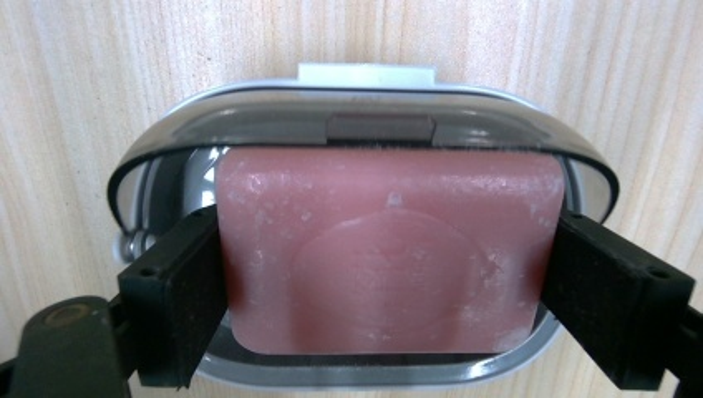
Is the pink soap bar more than 30 mm in width? True or false?
True
Longest visible extent of the pink soap bar? (in millimetres)
68 mm
Camera-to-pink soap bar range? (in millimetres)
71 mm
